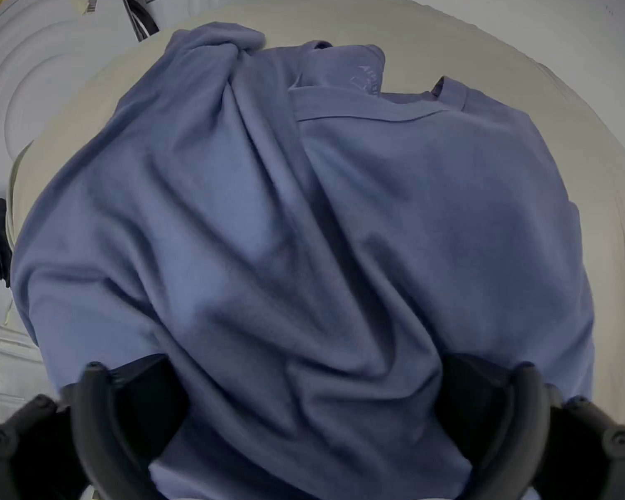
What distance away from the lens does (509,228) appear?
79 millimetres

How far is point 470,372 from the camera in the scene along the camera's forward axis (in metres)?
0.063

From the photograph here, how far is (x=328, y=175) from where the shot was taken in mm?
105

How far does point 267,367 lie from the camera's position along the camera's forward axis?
83 millimetres

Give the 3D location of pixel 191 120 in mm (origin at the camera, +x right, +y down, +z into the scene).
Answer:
(-73, -78, 116)

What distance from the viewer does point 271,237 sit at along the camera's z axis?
97 mm

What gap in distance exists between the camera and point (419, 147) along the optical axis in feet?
0.309

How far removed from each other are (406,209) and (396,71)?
17.2cm

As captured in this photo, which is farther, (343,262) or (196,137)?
(196,137)

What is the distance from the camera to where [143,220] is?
102 mm

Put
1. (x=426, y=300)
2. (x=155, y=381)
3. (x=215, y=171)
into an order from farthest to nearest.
(x=215, y=171) > (x=426, y=300) > (x=155, y=381)

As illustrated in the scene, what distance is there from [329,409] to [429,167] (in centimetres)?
10.9

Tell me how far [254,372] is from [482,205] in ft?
0.382

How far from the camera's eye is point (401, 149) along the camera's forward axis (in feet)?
0.313

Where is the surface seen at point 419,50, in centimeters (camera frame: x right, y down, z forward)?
(13.3, -24.6, 20.3)

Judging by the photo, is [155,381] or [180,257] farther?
[180,257]

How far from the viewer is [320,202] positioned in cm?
10.3

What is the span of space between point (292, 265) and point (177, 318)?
0.174 feet

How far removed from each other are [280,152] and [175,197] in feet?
0.193

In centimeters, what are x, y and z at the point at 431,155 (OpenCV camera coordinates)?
(5.4, -4.2, 9.2)

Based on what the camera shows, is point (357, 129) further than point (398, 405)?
Yes

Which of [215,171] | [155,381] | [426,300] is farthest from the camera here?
[215,171]
